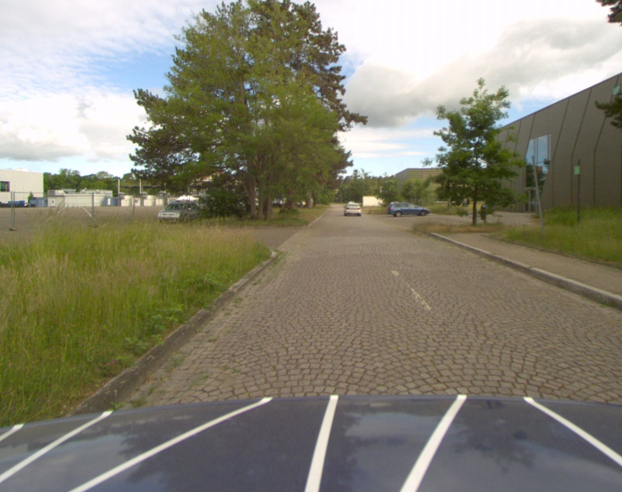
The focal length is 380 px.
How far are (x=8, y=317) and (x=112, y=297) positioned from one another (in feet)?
3.03

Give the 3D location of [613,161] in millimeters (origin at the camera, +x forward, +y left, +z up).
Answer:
(24578, -21175, 5860)

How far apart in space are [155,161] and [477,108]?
22.4 meters

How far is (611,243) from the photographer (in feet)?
33.1

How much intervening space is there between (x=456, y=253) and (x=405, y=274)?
453cm

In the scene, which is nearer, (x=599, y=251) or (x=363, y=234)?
(x=599, y=251)

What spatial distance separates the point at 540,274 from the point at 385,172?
43.9 meters

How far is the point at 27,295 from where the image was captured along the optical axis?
178 inches

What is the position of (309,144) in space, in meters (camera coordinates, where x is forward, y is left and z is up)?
(22.40, 0.03, 6.15)

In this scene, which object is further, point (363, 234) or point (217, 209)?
point (217, 209)

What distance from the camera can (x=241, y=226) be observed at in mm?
22597

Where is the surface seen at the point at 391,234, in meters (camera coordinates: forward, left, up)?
(18.56, -4.05, 0.62)

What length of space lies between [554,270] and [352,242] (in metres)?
7.45

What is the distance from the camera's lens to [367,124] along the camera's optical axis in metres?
34.4

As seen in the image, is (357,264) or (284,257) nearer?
(357,264)

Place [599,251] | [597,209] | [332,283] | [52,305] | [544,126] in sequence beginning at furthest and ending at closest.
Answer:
[544,126]
[597,209]
[599,251]
[332,283]
[52,305]

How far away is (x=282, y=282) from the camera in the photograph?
8322 millimetres

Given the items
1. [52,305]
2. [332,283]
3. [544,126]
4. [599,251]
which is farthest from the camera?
[544,126]

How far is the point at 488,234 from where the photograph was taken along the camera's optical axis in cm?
1646

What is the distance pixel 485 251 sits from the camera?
11.6 metres

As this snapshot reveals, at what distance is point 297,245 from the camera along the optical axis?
1493 cm

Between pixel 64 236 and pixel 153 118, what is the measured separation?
18.4m

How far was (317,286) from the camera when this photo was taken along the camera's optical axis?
301 inches
